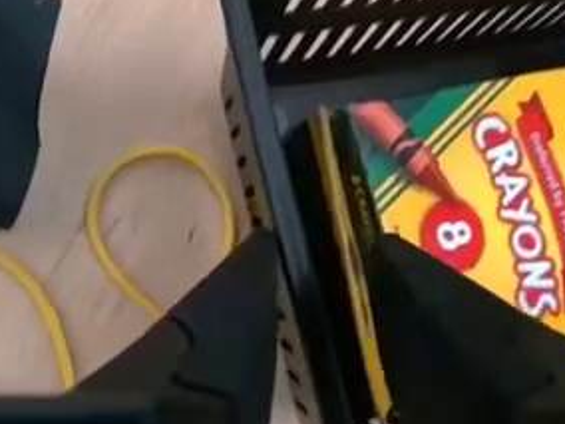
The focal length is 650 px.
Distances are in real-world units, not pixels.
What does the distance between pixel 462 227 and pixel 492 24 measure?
0.058 meters

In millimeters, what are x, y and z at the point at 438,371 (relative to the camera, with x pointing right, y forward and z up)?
(19, 79, -19)

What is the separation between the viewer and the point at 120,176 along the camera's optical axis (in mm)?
151

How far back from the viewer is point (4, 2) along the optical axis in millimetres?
125

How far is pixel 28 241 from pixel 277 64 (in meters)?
0.070

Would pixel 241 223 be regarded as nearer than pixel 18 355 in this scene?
No

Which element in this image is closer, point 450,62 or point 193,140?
point 193,140

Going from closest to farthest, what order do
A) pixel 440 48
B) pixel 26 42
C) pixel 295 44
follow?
pixel 26 42, pixel 295 44, pixel 440 48

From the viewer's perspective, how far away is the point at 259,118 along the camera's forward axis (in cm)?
10.5

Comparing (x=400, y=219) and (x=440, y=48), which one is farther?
(x=440, y=48)

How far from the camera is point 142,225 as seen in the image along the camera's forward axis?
0.152 meters

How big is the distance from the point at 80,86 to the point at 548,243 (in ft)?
0.396

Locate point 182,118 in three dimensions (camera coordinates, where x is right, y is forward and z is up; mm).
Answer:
(-25, 158, 23)

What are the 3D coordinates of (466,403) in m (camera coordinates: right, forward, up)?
(0.020, 0.072, -0.020)

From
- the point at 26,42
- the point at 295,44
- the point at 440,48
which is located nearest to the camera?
the point at 26,42

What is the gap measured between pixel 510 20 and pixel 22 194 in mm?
131

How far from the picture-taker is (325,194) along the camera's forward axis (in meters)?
0.139

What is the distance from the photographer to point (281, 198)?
0.346ft

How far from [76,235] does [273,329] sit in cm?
7.4

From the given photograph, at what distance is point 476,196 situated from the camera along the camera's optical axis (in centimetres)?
15.7

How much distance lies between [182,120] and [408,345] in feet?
0.296

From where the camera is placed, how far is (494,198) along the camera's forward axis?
0.522 feet

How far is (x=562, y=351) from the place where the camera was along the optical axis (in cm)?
6.9
